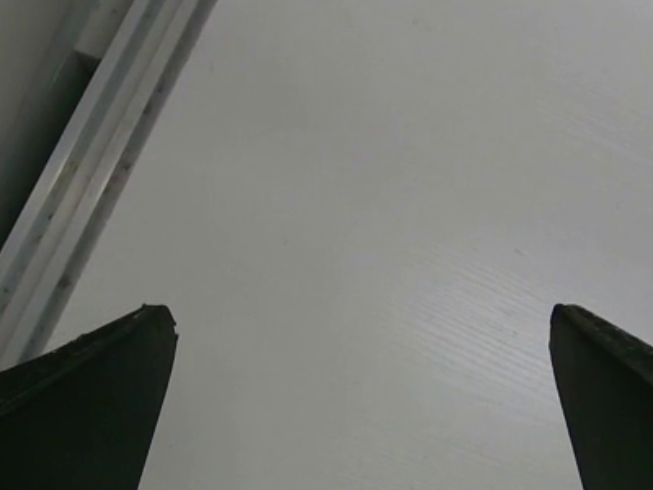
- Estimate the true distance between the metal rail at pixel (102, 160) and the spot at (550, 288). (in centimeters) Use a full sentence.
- A string stretched from the metal rail at pixel (102, 160) to the spot at (550, 288) would measure 30.1 centimeters.
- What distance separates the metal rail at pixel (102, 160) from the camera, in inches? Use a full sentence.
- The metal rail at pixel (102, 160) lies at roughly 16.2 inches from the camera.
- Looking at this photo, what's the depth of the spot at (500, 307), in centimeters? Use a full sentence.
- From the viewpoint of this photo, the spot at (500, 307) is 41.1 centimeters away.
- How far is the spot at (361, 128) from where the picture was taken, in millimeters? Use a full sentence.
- From the viewpoint of this photo, the spot at (361, 128) is 421 millimeters away.
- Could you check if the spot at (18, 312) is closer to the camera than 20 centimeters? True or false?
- False
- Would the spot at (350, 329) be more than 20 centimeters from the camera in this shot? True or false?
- True
